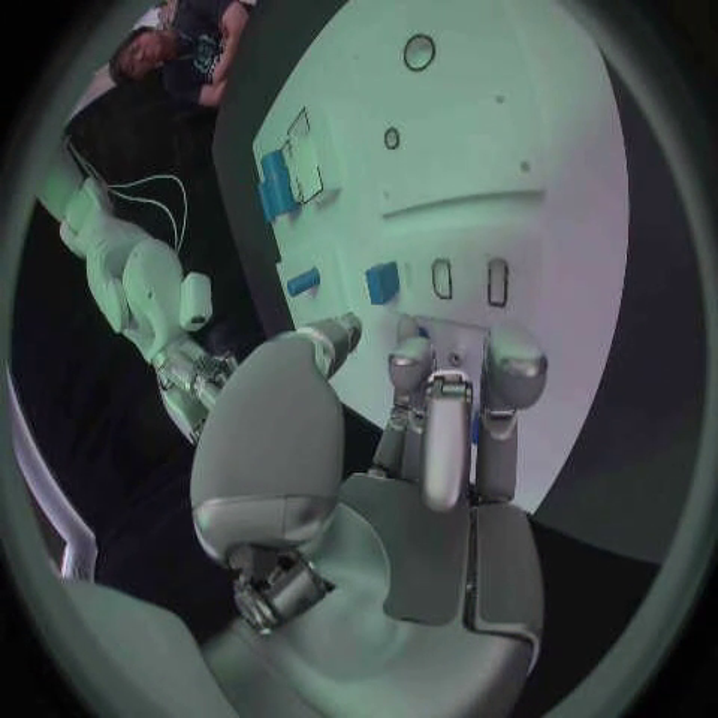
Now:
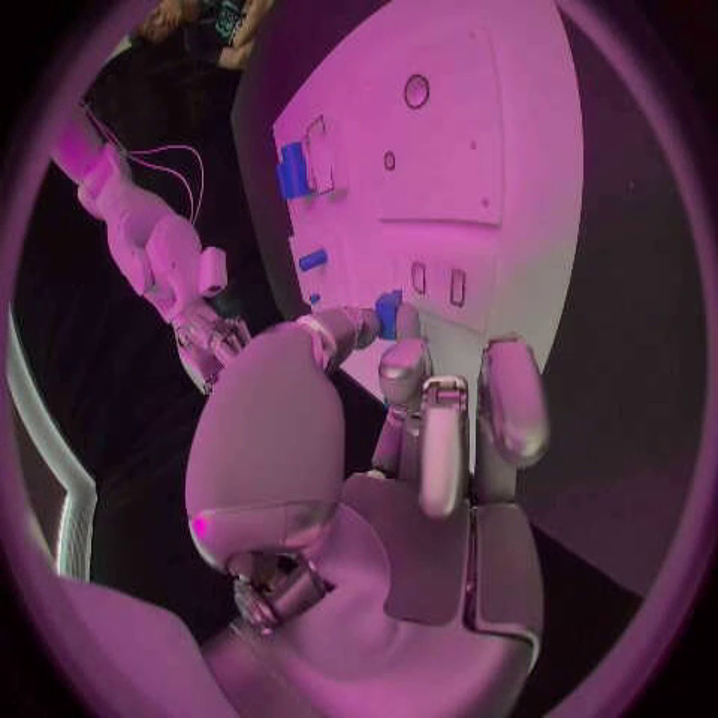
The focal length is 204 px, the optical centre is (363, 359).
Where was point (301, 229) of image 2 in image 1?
[288, 251]
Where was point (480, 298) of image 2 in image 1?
[526, 291]
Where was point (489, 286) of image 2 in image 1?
[537, 273]
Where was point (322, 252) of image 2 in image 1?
[313, 271]
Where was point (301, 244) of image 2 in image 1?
[289, 267]
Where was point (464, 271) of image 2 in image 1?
[505, 260]
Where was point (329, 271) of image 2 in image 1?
[323, 293]
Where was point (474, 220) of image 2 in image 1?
[513, 189]
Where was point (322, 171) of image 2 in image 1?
[308, 174]
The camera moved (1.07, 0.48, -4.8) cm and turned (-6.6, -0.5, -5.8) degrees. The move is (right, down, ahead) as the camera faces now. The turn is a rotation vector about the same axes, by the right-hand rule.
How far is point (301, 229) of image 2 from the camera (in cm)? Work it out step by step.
Same point in image 1: (288, 251)
Lens distortion: too large to triangulate
Depth ≈ 31.0 cm
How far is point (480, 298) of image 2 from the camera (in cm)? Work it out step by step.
Same point in image 1: (526, 291)
Lens distortion: too large to triangulate
Depth ≈ 13.8 cm
